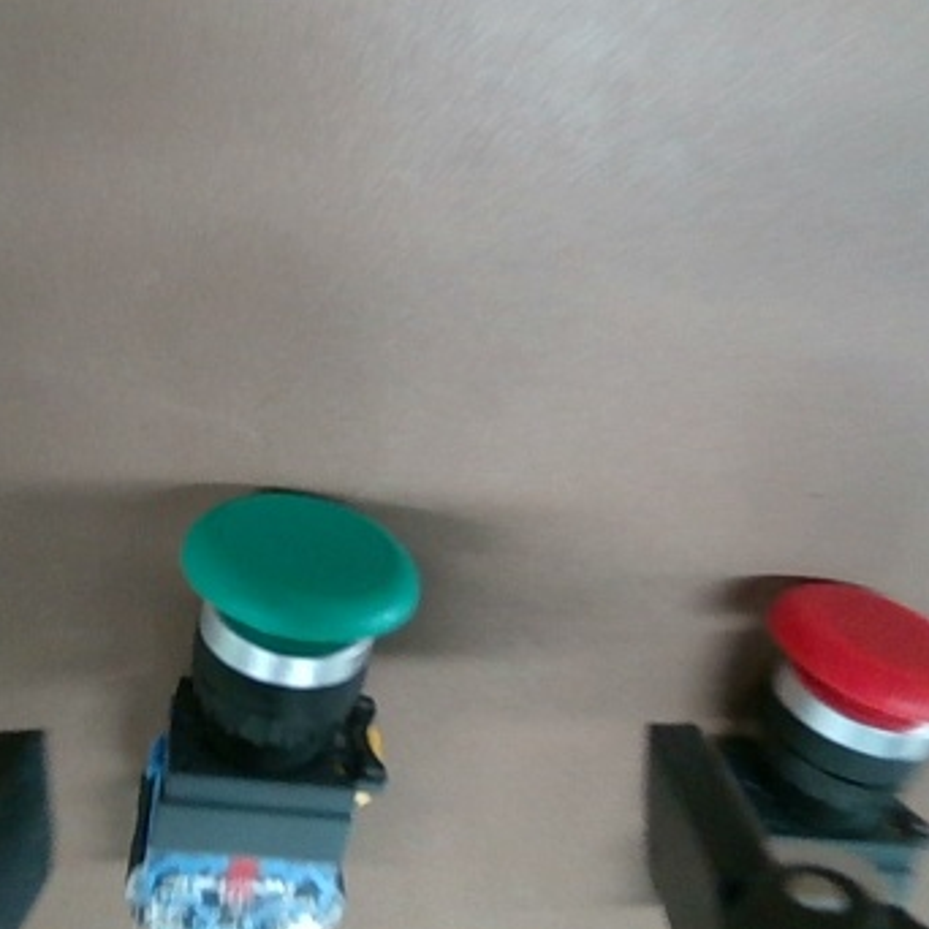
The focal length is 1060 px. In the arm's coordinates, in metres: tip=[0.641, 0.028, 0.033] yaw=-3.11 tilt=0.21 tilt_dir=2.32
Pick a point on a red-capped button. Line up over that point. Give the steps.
Red-capped button: pixel (867, 669)
Spot straight below the gripper: (344, 730)
Gap right in the picture ≈ 0.090 m
Gap up in the picture ≈ 0.002 m
Picture right, in the arm's axes = (cos(yaw), sin(yaw)) = (cos(-3.11), sin(-3.11)) = (-1.000, -0.032)
Picture up, in the arm's axes = (-sin(yaw), cos(yaw)) = (0.032, -1.000)
Move = gap right × picture right + gap up × picture up = 0.090 × (-1.000, -0.032) + 0.002 × (0.032, -1.000) = (-0.090, -0.005) m
New position = tip + move = (0.641, 0.028) + (-0.090, -0.005) = (0.551, 0.023) m
Length of the move = √((-0.090)² + (-0.005)²) = 0.090 m
Already lined up (within 0.02 m)? 0.090 ≥ 0.02, so no
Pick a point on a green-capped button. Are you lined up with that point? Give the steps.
Green-capped button: pixel (281, 718)
Spot straight below the gripper: (344, 730)
Gap right in the picture ≈ -0.011 m
Gap up in the picture ≈ 0.005 m
Picture right, in the arm's axes = (cos(yaw), sin(yaw)) = (cos(-3.11), sin(-3.11)) = (-1.000, -0.032)
Picture up, in the arm's axes = (-sin(yaw), cos(yaw)) = (0.032, -1.000)
Move = gap right × picture right + gap up × picture up = -0.011 × (-1.000, -0.032) + 0.005 × (0.032, -1.000) = (0.011, -0.005) m
New position = tip + move = (0.641, 0.028) + (0.011, -0.005) = (0.652, 0.023) m
Length of the move = √(0.011² + (-0.005)²) = 0.012 m
Lined up (within 0.02 m)? 0.012 < 0.02, so yes
